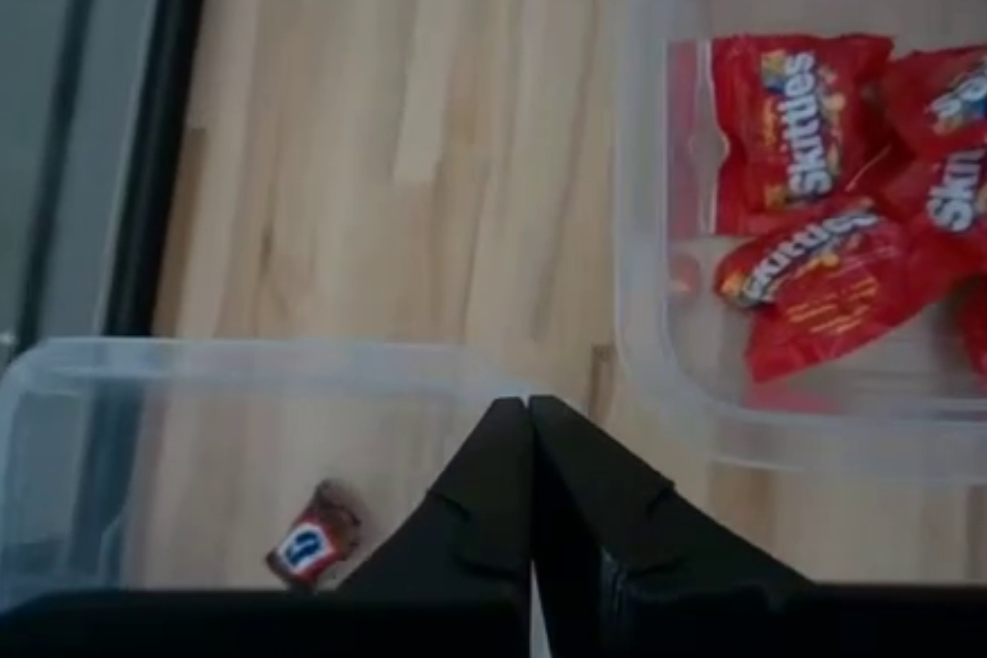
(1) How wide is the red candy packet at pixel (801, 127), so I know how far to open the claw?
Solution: 2.4 inches
